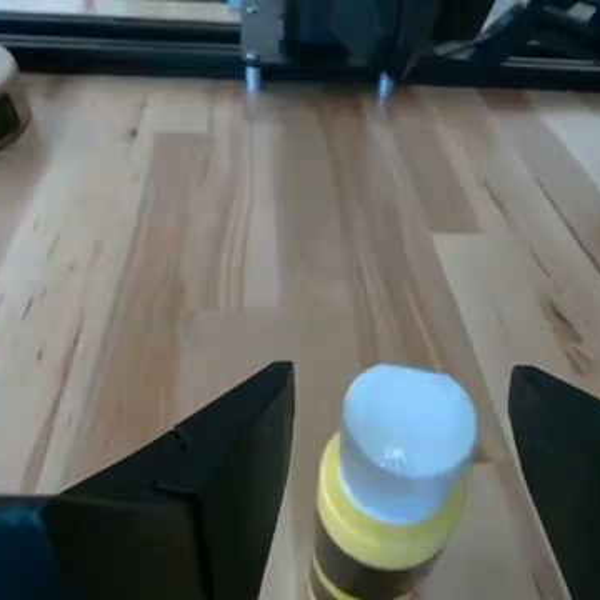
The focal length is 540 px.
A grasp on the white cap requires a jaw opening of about 2.5 cm.
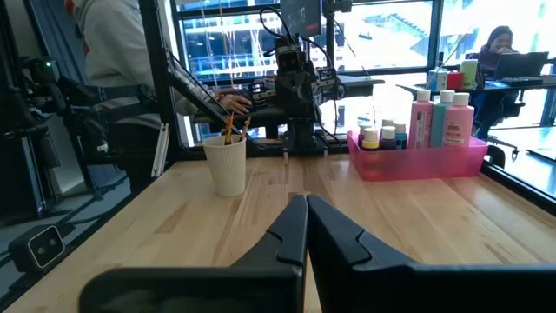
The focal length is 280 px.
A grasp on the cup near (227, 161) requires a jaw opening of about 6.9 cm.
